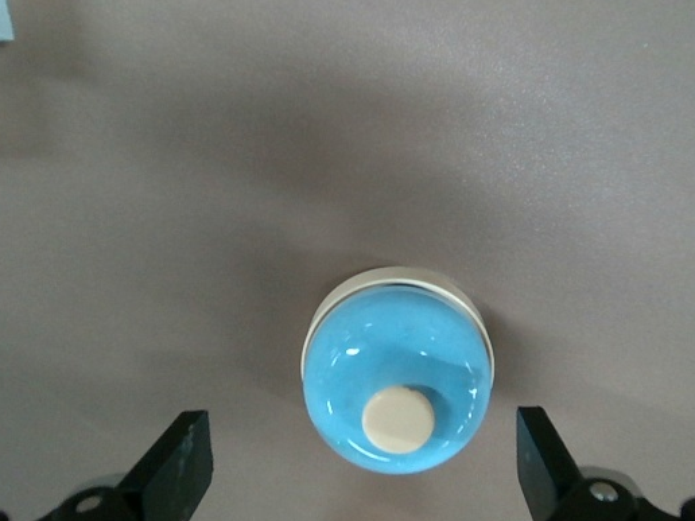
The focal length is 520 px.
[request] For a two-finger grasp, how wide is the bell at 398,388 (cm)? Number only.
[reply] 5.7
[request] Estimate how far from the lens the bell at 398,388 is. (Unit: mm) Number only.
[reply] 140
